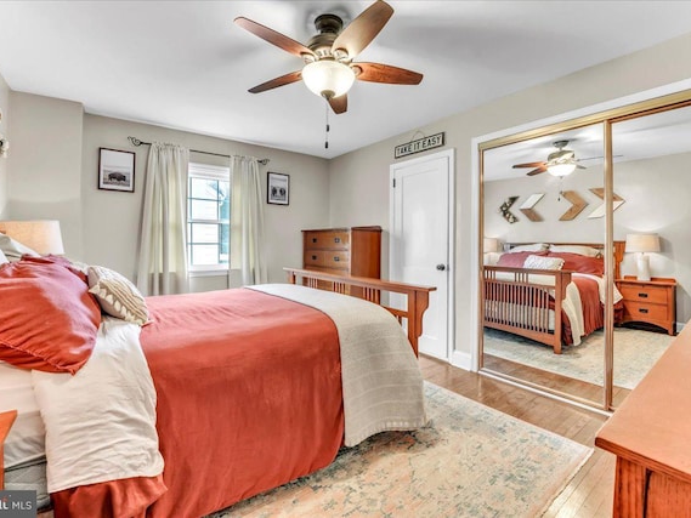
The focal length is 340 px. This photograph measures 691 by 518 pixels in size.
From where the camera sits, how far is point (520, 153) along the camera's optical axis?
2.80 m

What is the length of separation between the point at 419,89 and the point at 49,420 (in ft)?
9.39

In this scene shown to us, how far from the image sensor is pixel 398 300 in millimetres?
3906

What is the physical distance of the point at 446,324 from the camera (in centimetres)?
328

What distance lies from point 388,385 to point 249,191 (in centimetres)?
301

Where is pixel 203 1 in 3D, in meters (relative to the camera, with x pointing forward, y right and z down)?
(1.72, -0.72, -1.30)

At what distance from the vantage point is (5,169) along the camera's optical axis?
2572 mm

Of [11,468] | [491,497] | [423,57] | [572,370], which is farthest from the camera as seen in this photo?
[572,370]

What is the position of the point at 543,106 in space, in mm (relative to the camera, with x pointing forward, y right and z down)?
(2606, 1494, -1155)

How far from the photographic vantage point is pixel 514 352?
303 centimetres

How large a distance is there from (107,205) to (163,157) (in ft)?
2.37

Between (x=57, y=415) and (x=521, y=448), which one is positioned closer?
(x=57, y=415)

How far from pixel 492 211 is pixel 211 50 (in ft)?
7.94

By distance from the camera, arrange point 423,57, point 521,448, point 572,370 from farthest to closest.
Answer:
point 572,370, point 423,57, point 521,448

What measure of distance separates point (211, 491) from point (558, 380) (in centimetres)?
257

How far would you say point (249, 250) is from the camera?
4056mm

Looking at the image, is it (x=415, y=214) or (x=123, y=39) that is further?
(x=415, y=214)

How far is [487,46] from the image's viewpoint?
6.95 feet

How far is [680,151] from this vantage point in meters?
2.11

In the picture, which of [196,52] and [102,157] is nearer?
[196,52]

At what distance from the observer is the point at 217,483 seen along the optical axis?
1339mm

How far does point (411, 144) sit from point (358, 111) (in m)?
0.76

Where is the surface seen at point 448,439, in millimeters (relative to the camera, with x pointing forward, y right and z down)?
(1937, 581, 1021)
